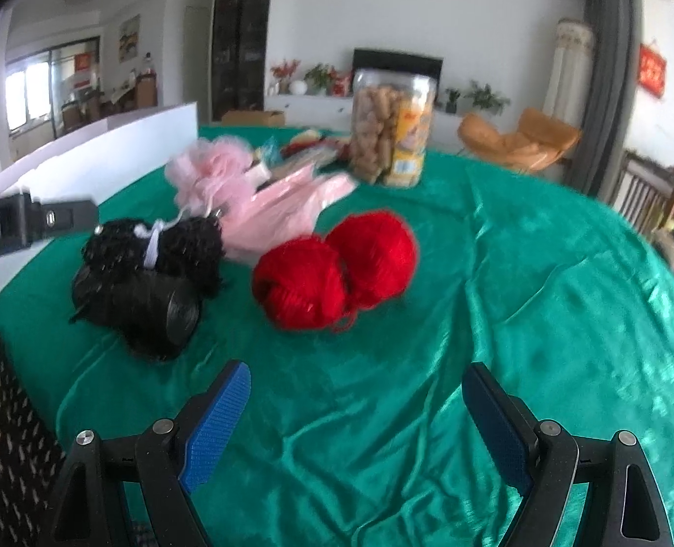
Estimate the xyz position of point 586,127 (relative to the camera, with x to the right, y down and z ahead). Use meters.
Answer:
(2.161, -1.318, 1.749)

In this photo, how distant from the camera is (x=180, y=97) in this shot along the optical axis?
11.620 feet

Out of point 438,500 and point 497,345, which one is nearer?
point 438,500

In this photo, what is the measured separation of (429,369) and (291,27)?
356.6cm

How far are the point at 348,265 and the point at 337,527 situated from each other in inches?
5.50

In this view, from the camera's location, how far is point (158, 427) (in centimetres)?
6.6

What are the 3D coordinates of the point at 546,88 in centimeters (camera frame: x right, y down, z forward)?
(201.4, -185.0, 203.0)

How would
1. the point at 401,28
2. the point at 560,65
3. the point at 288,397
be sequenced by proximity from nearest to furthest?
the point at 288,397
the point at 560,65
the point at 401,28

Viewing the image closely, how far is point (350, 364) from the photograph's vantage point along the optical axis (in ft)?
0.561

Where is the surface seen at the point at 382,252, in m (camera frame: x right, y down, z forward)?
(0.027, -0.013, 0.179)

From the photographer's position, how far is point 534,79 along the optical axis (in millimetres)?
2025

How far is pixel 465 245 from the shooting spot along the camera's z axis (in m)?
0.290

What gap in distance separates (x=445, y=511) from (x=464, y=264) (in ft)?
0.693

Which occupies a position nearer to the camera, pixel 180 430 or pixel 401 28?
pixel 180 430

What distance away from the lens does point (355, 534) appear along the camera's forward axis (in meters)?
0.094

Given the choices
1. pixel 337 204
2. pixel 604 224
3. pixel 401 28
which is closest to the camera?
pixel 337 204

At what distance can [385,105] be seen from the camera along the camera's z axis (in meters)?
0.335

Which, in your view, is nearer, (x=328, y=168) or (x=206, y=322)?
(x=206, y=322)

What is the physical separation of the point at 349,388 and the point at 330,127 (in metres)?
3.131

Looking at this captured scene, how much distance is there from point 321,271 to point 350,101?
9.940 feet

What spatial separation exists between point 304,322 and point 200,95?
178.36 inches

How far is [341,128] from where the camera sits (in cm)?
284.0

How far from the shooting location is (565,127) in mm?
1570
